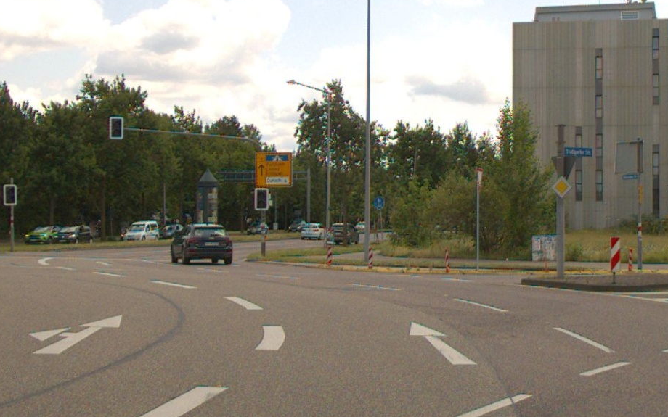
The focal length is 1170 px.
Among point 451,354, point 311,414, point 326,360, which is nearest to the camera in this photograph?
point 311,414

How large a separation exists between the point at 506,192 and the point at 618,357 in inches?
1480

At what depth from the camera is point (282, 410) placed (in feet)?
28.2

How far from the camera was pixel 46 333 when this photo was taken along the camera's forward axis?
1368cm

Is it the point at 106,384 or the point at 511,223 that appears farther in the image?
the point at 511,223

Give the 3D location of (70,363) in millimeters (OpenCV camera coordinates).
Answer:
(-2416, 1363, 10979)

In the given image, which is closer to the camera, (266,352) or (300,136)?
(266,352)

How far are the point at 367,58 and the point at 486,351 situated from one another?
3203 cm

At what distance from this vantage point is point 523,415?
8523mm

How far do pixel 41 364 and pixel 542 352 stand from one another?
5.27 m

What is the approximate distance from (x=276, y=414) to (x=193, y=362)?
9.84ft

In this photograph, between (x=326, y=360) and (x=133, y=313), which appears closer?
(x=326, y=360)

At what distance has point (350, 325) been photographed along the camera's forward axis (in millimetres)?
15566

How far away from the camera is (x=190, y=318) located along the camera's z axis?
53.9ft

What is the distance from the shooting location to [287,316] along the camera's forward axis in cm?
1672

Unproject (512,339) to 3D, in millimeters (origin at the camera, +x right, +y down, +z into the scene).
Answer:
(2136, 1503, 13970)

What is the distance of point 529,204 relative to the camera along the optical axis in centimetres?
4891

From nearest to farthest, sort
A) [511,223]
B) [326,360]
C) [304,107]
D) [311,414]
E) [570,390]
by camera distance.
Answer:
[311,414], [570,390], [326,360], [511,223], [304,107]

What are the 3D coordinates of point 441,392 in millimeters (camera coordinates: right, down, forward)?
(880, 1435, 9539)

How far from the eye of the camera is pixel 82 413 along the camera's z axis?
27.4ft

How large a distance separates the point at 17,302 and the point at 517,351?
9.07 m

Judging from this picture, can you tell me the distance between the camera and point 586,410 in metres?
8.86

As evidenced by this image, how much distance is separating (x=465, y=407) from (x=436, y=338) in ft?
16.9
